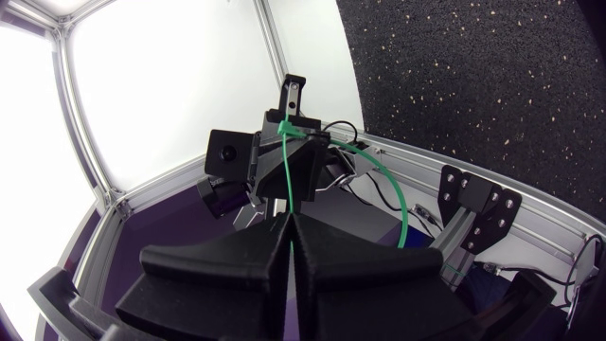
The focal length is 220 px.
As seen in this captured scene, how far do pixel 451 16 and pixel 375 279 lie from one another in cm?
34.4

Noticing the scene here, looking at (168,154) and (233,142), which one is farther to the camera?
(168,154)

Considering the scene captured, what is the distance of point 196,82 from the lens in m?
0.64

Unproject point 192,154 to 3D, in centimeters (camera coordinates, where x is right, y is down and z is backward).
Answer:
(-35.6, -1.8, -69.9)

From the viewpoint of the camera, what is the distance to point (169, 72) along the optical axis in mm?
583

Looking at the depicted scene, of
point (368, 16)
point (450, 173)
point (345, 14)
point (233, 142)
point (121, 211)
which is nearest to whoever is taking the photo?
point (233, 142)

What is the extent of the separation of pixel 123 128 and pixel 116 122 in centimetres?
3.3

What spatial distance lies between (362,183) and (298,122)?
485mm

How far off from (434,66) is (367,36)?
149 millimetres

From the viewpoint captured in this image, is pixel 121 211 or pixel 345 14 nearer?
pixel 345 14

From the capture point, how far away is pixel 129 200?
581 millimetres

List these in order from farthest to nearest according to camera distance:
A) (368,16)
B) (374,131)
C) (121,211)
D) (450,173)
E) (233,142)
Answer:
(121,211) > (374,131) > (368,16) > (450,173) > (233,142)

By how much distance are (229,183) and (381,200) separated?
45.9 cm

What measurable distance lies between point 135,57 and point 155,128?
261 mm

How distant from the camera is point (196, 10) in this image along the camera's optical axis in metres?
0.55

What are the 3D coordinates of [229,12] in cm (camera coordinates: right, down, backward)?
(-22.7, -51.8, -60.5)

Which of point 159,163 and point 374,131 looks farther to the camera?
point 159,163

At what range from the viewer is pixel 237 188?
0.25 metres

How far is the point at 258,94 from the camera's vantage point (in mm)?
749

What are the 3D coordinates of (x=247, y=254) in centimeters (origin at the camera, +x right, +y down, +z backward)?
(-1.2, 2.4, -5.0)

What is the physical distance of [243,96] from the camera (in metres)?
0.73

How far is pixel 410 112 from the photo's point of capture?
1.150ft

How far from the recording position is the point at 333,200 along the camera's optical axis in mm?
1894
